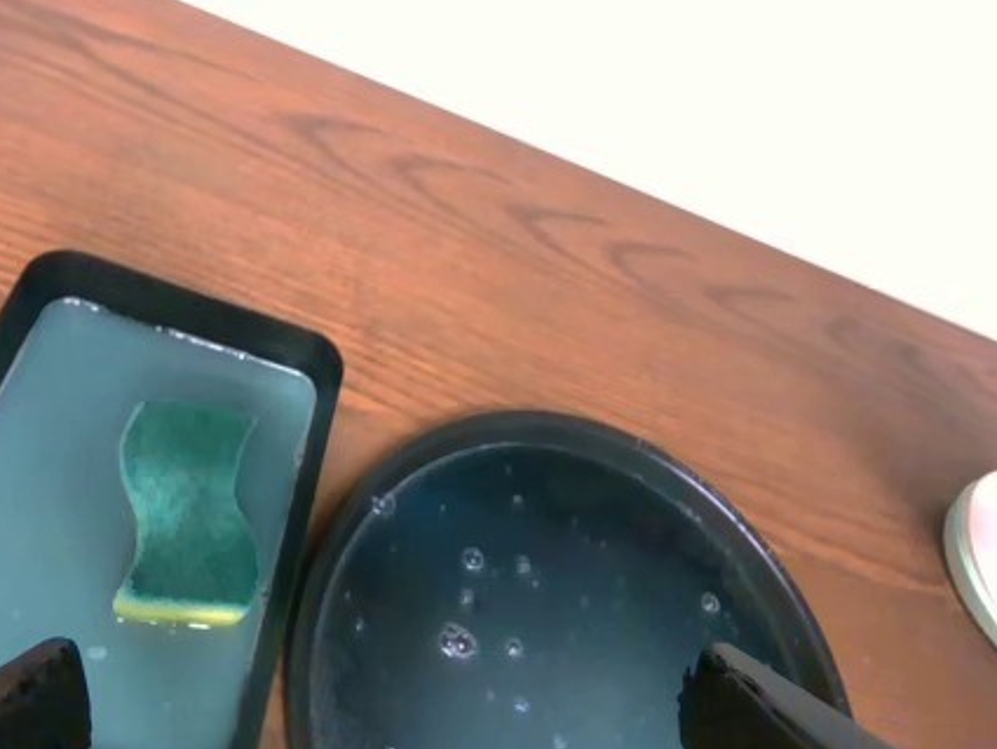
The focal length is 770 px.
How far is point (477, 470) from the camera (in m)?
0.497
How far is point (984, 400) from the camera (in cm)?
74.0
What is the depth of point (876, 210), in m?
0.702
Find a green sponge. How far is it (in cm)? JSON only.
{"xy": [188, 510], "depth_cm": 39.5}
